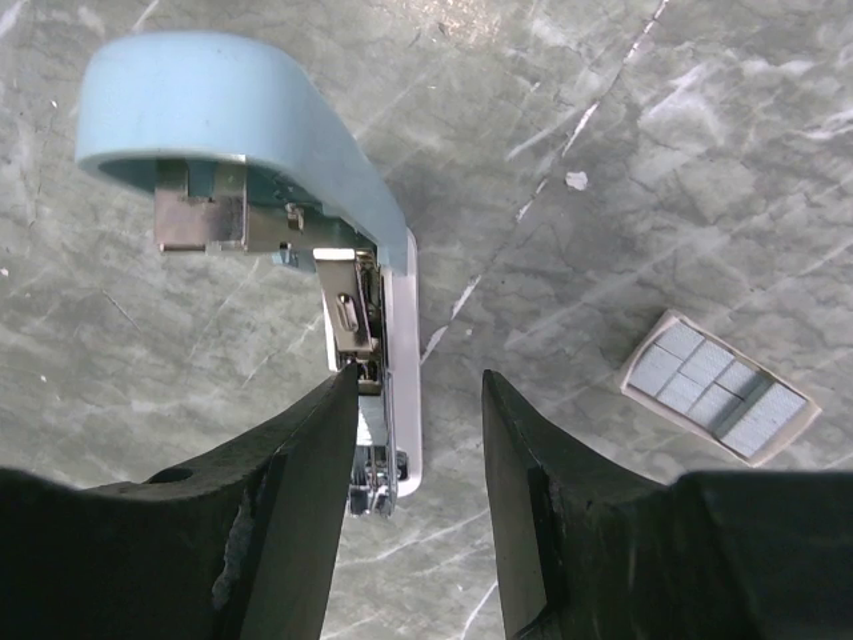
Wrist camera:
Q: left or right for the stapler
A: left
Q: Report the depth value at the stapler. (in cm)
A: 5.8 centimetres
